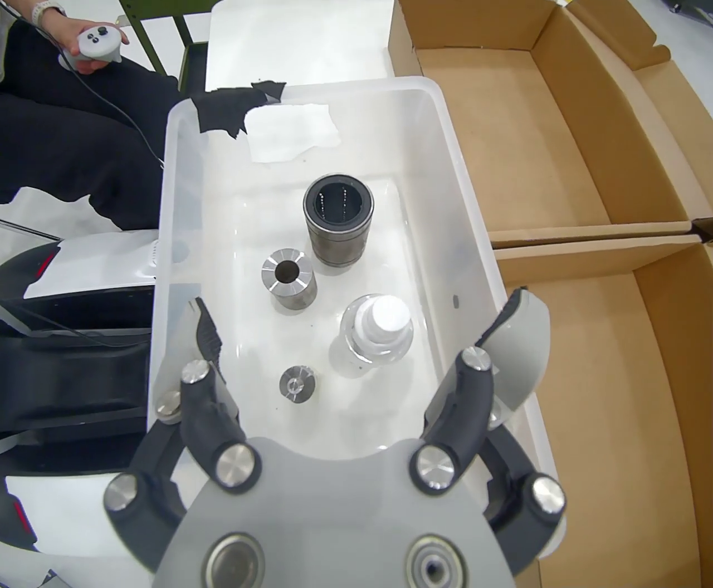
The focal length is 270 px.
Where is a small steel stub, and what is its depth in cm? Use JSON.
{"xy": [297, 382], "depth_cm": 18.1}
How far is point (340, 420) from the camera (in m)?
0.217
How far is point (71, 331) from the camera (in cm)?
50.0
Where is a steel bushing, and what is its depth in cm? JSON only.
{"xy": [288, 278], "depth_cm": 20.8}
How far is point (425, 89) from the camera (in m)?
0.187
